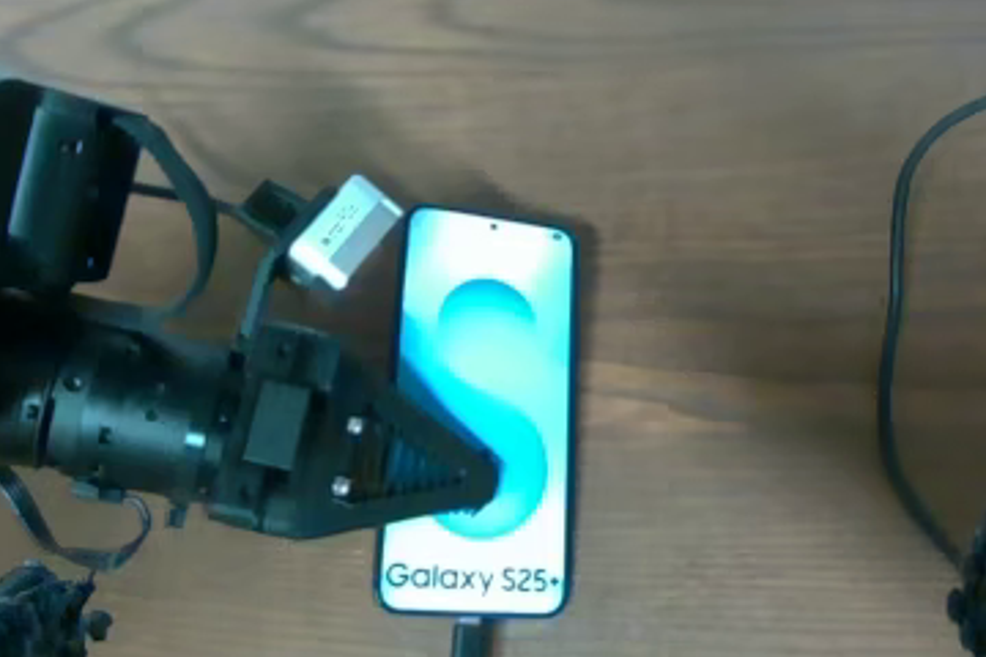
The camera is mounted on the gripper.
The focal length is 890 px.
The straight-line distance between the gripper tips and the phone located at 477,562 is 25.5 centimeters.
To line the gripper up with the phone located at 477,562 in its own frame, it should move 0.4 centimeters to the left and 16.3 centimeters down.
